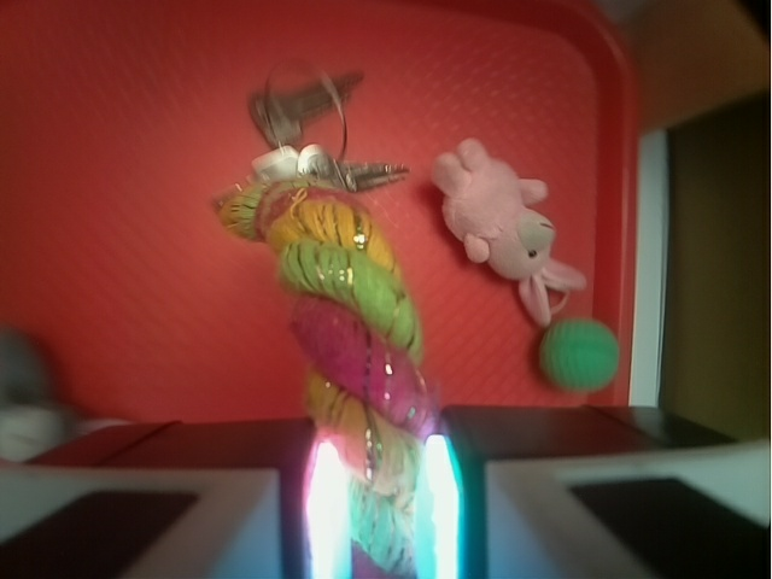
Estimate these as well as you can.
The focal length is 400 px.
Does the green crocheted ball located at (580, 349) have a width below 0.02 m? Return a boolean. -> false
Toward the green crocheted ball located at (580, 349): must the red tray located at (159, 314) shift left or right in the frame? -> right
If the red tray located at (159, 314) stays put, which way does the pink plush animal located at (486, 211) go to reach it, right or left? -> left
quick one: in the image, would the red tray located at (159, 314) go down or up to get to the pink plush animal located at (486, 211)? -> up
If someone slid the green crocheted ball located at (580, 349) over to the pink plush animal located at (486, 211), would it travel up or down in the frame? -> up
